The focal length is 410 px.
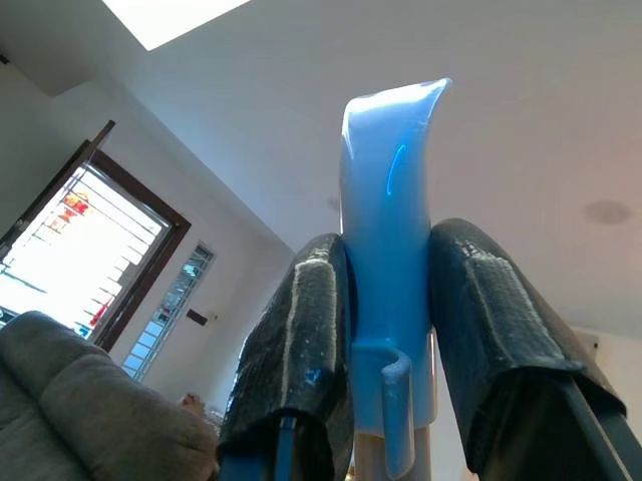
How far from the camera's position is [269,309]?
0.076m

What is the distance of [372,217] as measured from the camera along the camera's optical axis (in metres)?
0.092

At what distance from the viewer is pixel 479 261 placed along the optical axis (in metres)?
0.075

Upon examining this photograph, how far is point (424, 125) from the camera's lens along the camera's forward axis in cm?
9.6

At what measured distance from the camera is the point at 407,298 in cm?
8.6

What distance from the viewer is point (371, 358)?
0.084 metres

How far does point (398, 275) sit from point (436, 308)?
1.0 centimetres

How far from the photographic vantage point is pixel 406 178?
3.60 inches

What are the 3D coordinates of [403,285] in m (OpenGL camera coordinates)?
(0.017, -0.011, -0.086)

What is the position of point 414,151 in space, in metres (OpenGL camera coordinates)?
(0.021, 0.019, -0.094)

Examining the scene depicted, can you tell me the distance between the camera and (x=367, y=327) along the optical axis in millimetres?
87

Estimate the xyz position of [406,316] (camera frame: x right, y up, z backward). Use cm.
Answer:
(1.8, -1.7, -8.6)

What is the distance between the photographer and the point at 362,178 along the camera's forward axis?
0.314 ft
